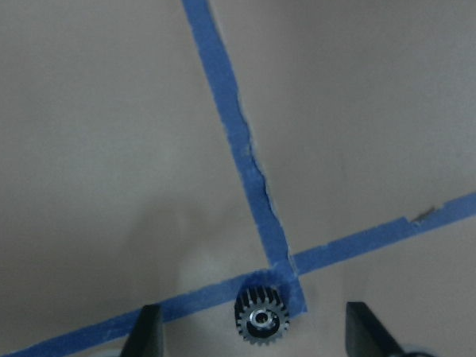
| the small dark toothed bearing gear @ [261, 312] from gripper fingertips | 11 millimetres |
